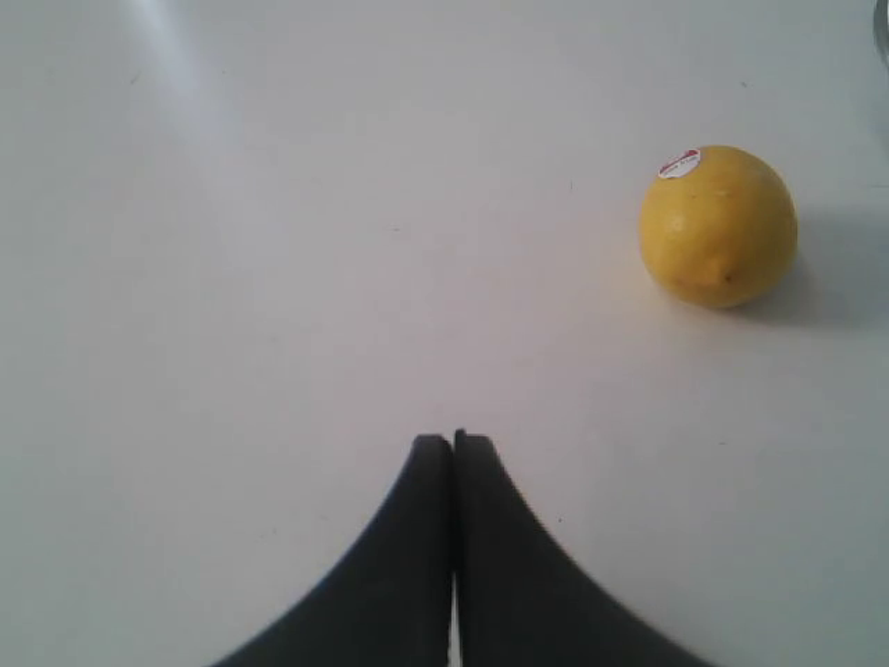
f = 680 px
<question>How long is a straight line from the fingertips to the lemon (inches)? Spell it out.</question>
<answer>Six inches</answer>
